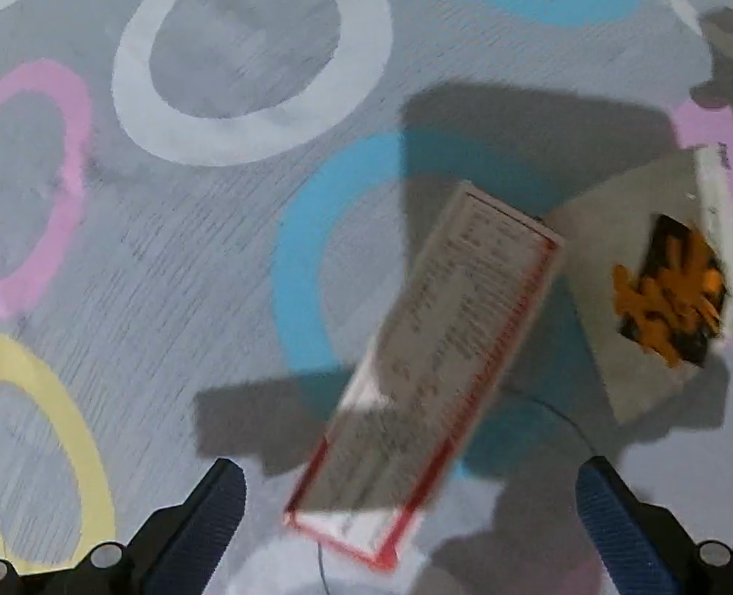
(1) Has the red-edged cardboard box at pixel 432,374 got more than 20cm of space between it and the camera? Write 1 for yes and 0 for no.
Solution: 0
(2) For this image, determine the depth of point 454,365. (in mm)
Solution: 105mm
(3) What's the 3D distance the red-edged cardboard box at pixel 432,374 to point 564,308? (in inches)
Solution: 2.1in
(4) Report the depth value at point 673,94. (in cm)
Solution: 13.4cm
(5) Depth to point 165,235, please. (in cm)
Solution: 13.5cm
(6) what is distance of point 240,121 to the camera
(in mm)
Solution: 137mm
